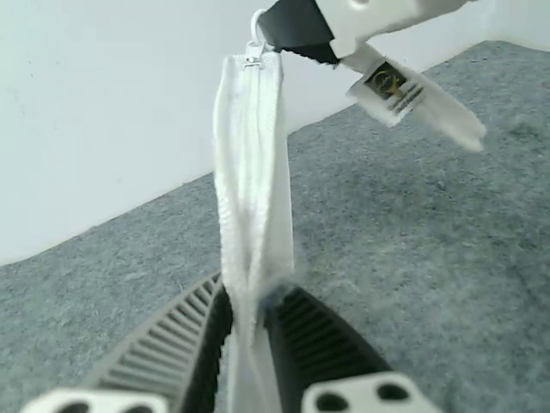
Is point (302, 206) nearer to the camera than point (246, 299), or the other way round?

point (246, 299)

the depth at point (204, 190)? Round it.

42 centimetres

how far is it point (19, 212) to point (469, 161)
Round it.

46 centimetres

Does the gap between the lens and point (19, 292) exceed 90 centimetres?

no

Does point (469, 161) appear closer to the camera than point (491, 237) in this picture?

no

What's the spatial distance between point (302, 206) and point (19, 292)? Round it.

29 centimetres

